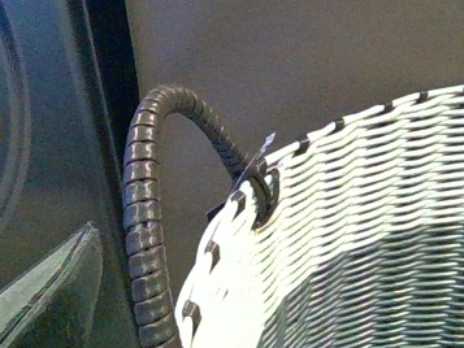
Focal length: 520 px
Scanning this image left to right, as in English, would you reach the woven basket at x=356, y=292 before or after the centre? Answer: after
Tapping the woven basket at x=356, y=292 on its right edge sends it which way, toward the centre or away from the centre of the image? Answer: toward the centre
